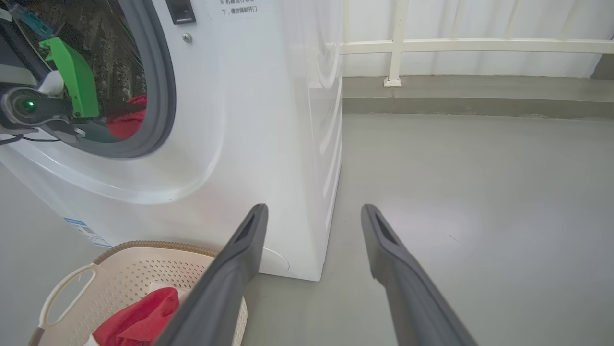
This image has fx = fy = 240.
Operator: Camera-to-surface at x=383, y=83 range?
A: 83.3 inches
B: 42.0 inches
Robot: B
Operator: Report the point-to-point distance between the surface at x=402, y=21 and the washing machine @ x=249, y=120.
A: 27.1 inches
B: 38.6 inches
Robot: B
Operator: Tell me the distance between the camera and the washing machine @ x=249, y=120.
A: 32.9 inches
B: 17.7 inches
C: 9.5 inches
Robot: C
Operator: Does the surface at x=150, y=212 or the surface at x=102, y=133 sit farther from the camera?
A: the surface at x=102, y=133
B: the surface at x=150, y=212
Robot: B
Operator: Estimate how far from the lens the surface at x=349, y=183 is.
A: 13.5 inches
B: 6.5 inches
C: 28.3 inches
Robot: C
